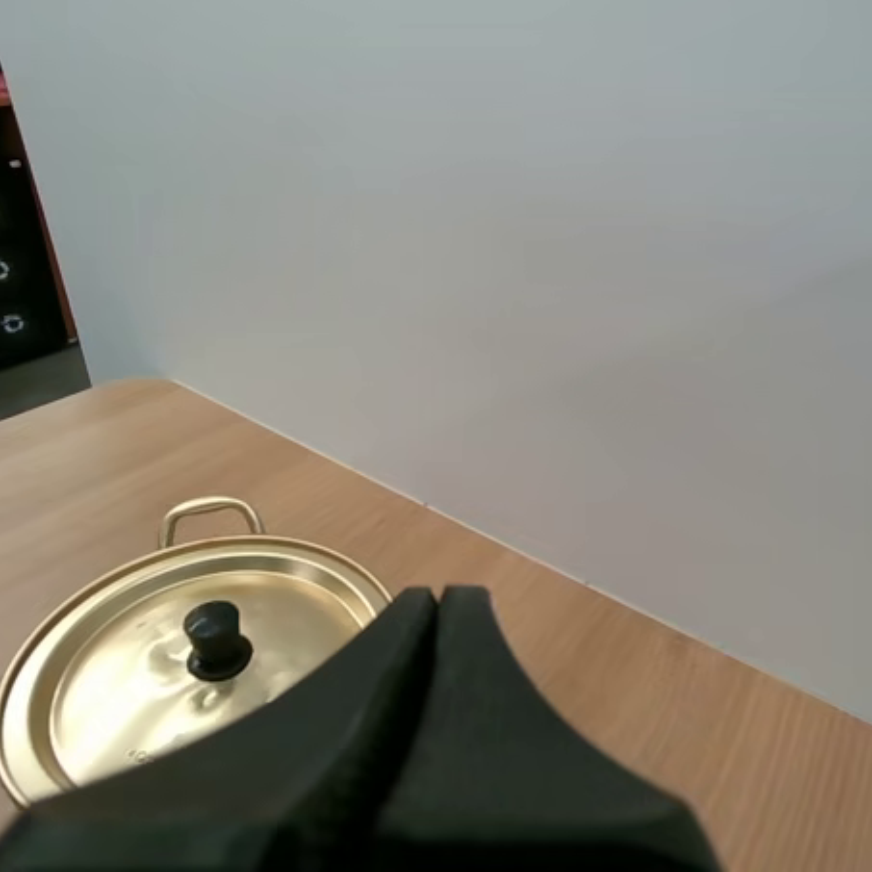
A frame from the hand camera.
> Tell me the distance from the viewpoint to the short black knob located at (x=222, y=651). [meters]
0.32 meters
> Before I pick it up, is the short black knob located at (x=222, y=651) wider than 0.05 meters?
no
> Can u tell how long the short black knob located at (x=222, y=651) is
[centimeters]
3 centimeters
